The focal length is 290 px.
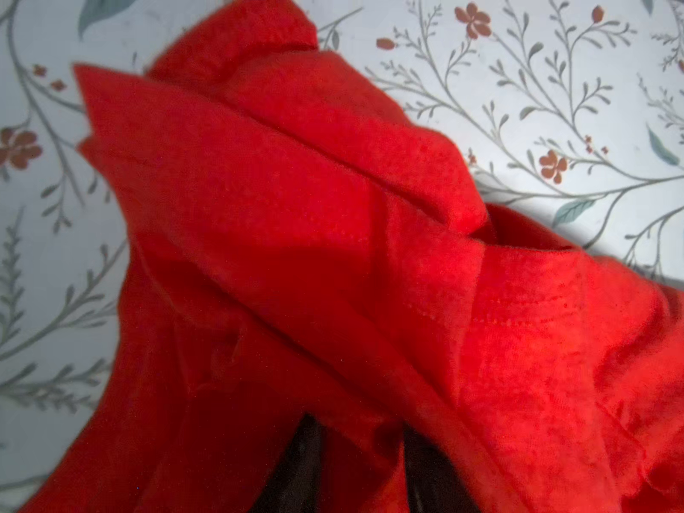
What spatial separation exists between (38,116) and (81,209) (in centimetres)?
3.2

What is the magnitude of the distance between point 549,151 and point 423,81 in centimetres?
6.9

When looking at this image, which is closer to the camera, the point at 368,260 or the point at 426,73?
the point at 368,260

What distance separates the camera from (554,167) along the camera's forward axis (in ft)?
0.43

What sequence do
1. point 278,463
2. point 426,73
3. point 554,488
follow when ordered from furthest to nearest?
point 426,73
point 554,488
point 278,463

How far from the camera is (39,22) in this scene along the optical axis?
106 mm

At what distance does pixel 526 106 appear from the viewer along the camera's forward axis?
0.437 feet

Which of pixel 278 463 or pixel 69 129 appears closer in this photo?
pixel 278 463

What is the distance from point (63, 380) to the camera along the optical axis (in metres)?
0.09

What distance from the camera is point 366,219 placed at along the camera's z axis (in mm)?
98

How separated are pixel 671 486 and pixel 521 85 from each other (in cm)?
17.9

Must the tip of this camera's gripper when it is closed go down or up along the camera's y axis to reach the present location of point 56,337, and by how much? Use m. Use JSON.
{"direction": "up", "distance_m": 0.028}

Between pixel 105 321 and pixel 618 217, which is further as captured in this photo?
pixel 618 217

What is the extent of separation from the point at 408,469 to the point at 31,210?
0.443 ft

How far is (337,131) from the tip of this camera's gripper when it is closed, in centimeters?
9.1

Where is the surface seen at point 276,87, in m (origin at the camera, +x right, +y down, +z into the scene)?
(-0.022, -0.053, 0.099)

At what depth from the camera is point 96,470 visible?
9.1 centimetres

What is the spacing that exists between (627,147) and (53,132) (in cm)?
24.8

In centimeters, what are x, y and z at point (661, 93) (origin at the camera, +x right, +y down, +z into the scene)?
(17.9, -8.5, 14.8)

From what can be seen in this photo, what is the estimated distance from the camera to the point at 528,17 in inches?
5.52

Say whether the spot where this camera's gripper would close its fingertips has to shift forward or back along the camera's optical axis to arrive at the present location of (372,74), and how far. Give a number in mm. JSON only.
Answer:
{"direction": "forward", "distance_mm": 29}

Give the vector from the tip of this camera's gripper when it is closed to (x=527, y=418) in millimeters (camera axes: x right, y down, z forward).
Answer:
(58, 1, 1)

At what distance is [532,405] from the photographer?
0.313ft

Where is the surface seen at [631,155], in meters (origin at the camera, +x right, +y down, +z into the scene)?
(0.152, -0.049, 0.140)

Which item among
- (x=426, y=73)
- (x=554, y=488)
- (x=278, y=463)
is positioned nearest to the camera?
(x=278, y=463)

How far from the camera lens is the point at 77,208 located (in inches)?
3.95

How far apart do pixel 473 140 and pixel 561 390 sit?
10.0 centimetres
